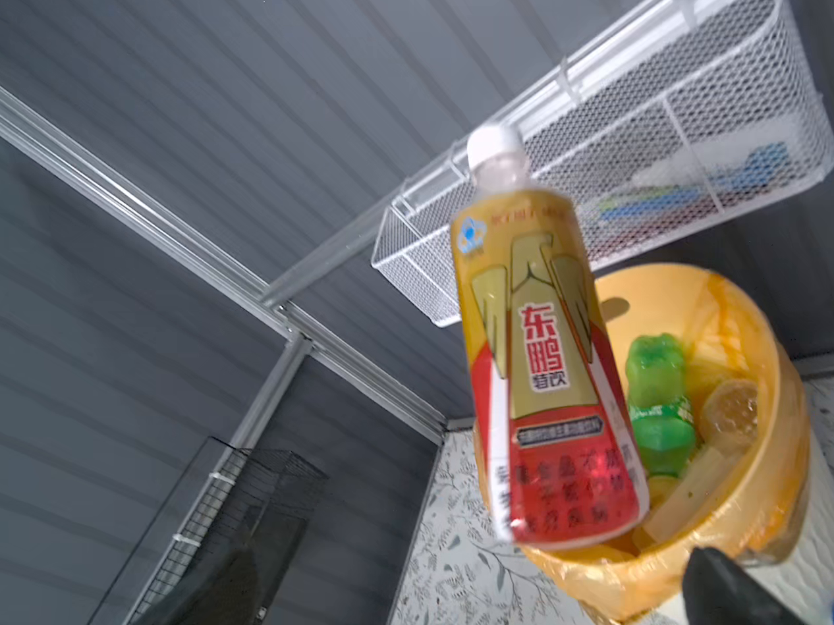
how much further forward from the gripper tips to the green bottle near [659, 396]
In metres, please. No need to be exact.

About 0.28 m.

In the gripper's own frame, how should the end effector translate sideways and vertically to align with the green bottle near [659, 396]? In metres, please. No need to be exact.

0.18 m right and 0.16 m down.

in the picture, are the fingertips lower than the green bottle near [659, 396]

Yes.

